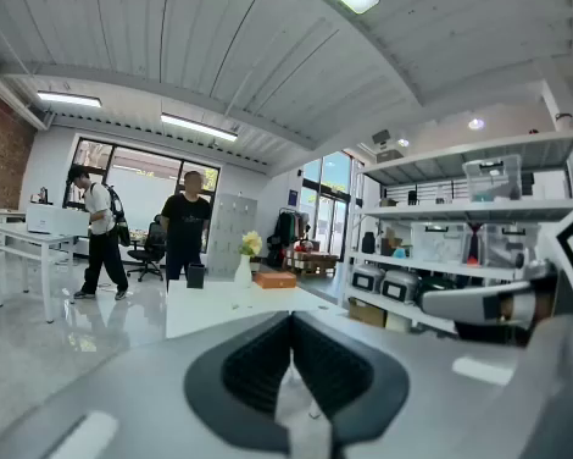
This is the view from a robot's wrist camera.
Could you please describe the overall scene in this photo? This is a bright indoor workspace with a glossy floor, white tables and a pale ceiling with strip lights. Two people are on the left side, and a shelving unit holding containers and other items stands on the right. A dark gripper is in the foreground, with large windows in the background.
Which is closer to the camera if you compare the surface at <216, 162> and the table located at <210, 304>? The table located at <210, 304>
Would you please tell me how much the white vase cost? I'm sorry, but I can't tell the vase's price from a photo.
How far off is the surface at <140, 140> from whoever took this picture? 308 centimeters
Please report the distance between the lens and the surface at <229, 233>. 384 centimeters
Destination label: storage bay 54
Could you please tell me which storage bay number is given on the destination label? The label gives storage bay 54.
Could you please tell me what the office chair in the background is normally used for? It is normally used for sitting on, for example while working at a desk.
